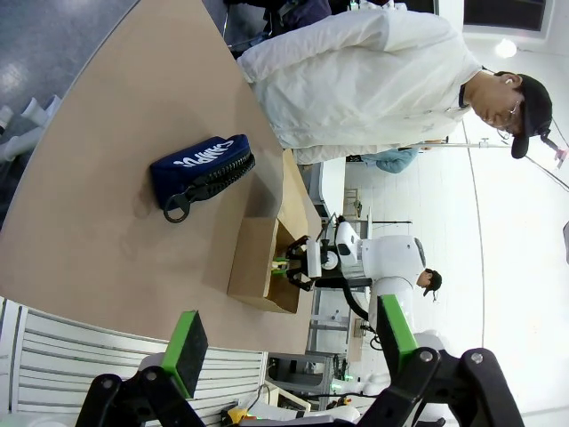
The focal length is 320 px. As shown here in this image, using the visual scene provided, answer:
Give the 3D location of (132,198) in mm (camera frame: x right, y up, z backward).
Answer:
(-216, 28, -420)

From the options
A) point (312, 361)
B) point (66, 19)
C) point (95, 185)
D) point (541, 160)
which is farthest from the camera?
point (541, 160)

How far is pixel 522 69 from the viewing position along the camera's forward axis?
4032 mm

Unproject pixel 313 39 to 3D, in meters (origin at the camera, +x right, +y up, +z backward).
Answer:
(0.067, 0.430, -0.693)

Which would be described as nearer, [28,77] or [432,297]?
[28,77]

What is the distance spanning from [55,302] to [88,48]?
136.3cm

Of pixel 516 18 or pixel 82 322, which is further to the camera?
pixel 516 18

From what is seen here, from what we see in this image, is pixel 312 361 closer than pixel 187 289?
No

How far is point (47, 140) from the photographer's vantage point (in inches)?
11.11

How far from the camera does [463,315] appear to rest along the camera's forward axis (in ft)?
12.270

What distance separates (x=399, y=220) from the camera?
4.568 m

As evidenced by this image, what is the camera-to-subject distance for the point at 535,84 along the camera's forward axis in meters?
0.642

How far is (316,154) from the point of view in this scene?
1045 millimetres

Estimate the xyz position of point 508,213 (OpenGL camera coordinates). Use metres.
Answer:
(3.303, 0.065, -3.976)

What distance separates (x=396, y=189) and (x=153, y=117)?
15.579 ft

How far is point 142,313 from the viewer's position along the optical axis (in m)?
0.435

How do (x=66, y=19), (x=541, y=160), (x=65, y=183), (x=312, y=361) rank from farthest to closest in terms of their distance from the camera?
1. (x=541, y=160)
2. (x=312, y=361)
3. (x=66, y=19)
4. (x=65, y=183)

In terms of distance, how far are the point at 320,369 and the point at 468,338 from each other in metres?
2.184

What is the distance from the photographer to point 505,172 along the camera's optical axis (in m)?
4.215

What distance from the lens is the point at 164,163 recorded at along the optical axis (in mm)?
449

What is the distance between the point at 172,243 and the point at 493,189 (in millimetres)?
5016

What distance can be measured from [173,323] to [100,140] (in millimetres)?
317

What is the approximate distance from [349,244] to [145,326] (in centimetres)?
42.9
